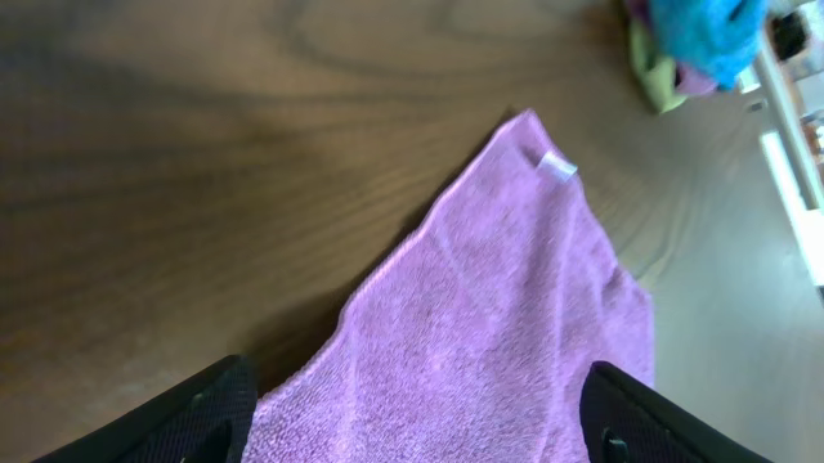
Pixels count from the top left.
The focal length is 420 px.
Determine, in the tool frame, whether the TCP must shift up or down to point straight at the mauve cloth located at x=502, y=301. down
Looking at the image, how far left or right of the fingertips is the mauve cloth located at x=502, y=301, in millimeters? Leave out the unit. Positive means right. 48
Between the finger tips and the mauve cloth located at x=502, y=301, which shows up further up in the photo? the mauve cloth located at x=502, y=301
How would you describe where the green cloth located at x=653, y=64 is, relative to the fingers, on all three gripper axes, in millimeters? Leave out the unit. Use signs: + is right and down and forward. [239, -40, 378]
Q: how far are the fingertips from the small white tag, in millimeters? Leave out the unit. 214
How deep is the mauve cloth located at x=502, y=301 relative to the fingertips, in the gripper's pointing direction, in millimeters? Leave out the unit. 117
